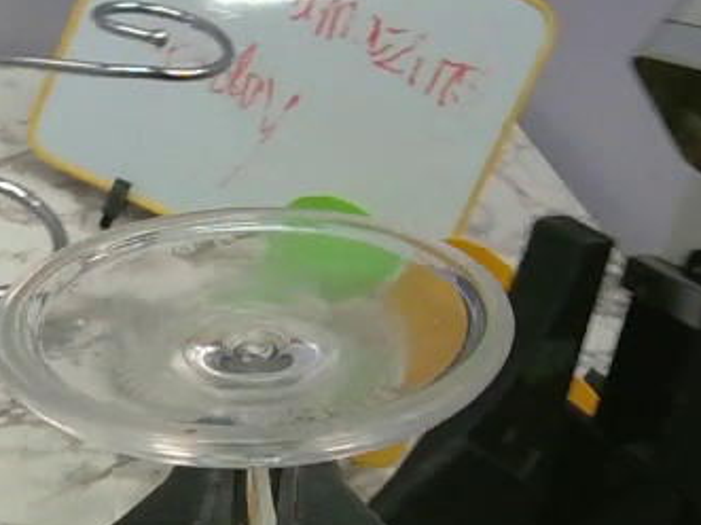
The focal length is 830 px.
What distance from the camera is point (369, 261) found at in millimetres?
138

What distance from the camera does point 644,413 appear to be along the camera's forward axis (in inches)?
8.41

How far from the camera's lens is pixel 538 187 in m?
0.998

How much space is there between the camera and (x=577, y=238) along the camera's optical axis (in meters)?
0.205

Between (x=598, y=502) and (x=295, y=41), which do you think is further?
(x=295, y=41)

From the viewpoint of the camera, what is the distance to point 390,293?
132mm

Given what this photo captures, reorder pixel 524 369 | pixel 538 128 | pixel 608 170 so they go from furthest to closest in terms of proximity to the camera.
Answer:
1. pixel 538 128
2. pixel 608 170
3. pixel 524 369

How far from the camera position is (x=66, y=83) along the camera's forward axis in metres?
0.643

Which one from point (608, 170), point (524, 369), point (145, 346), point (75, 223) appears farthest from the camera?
point (608, 170)

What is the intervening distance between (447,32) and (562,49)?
17.24 inches

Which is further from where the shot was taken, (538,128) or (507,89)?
(538,128)

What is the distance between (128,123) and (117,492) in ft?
0.959

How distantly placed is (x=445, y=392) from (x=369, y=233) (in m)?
0.045

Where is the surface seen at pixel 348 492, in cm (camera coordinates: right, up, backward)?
(0.0, -2.9, -10.2)

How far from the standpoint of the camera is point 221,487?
10.3 centimetres

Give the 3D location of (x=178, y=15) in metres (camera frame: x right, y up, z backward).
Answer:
(-0.132, 0.188, -0.643)

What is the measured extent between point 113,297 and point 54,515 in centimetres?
40.7

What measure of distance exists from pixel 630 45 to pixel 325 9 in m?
0.475

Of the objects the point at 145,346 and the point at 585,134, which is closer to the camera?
the point at 145,346

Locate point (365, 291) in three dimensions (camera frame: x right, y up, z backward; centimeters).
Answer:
(0.2, -0.5, -13.4)

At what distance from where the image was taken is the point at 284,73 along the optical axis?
66.2 centimetres

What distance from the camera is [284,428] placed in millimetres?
101

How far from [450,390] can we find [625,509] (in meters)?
0.127
